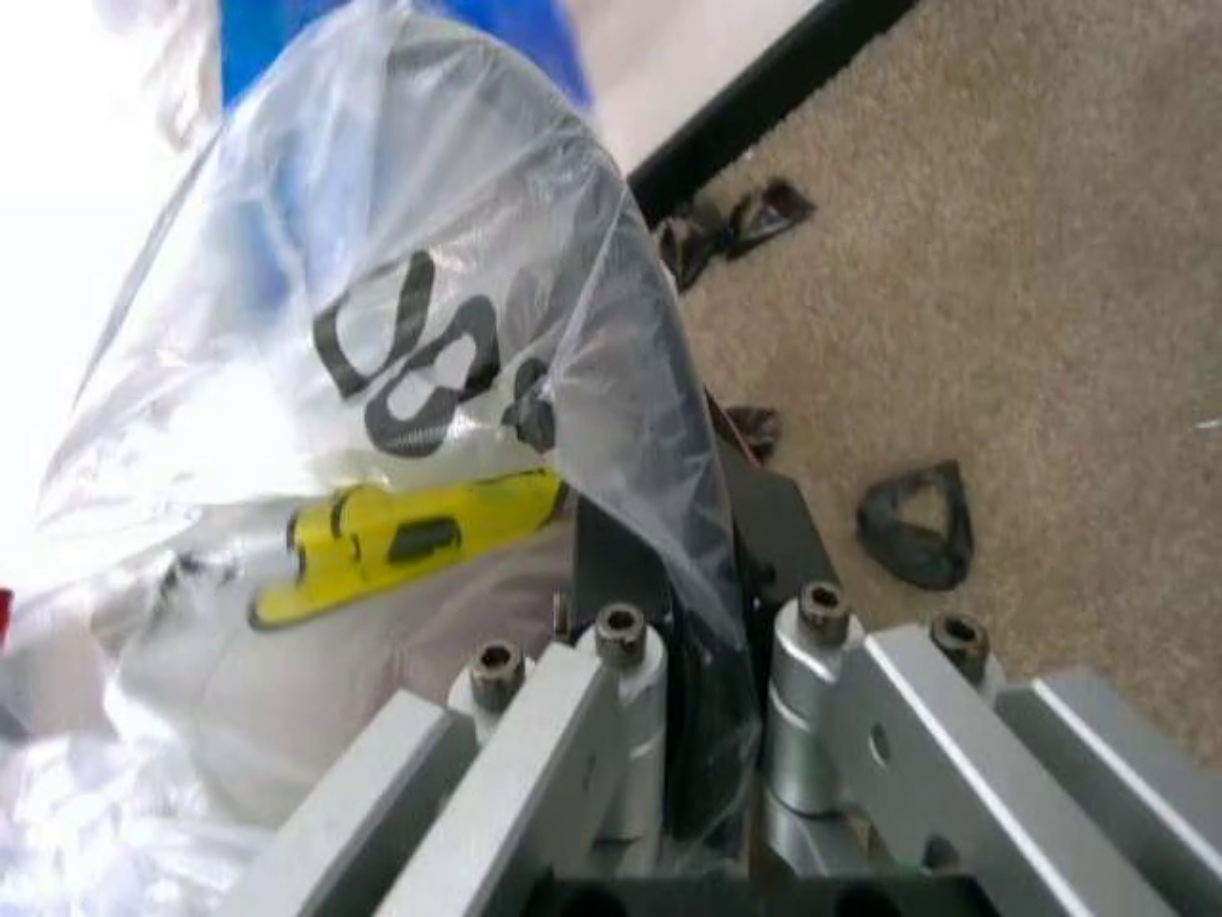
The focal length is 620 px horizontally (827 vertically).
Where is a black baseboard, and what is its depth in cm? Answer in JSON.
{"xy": [816, 48], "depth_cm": 45.8}
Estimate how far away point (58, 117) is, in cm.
39.7
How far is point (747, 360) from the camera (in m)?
0.465
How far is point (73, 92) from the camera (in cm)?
38.8
